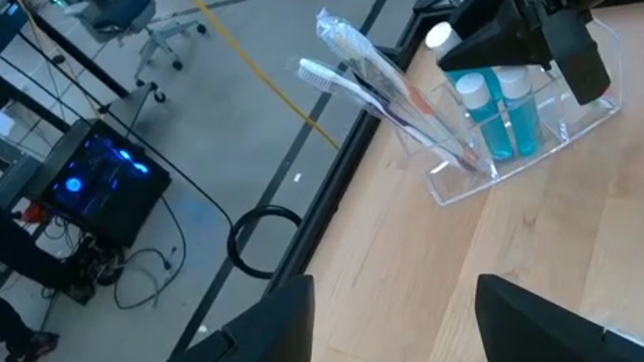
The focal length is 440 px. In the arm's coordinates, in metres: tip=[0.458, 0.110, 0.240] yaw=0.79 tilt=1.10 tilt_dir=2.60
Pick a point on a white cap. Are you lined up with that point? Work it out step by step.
White cap: pixel (471, 86)
Where the gripper would land, going straight down: below the image
Gap right in the image ≈ 0.030 m
Gap up in the image ≈ 0.247 m
Image right, in the arm's axes = (cos(yaw), sin(yaw)) = (cos(0.79), sin(0.79)) = (0.704, 0.710)
Image up, in the arm's axes = (-sin(yaw), cos(yaw)) = (-0.710, 0.704)
Move = gap right × image right + gap up × image up = 0.030 × (0.704, 0.710) + 0.247 × (-0.710, 0.704) = (-0.154, 0.195) m
New position = tip + move = (0.458, 0.110) + (-0.154, 0.195) = (0.304, 0.305) m
Length of the move = √((-0.154)² + 0.195²) = 0.248 m
Lined up (within 0.02 m)? 0.248 ≥ 0.02, so no
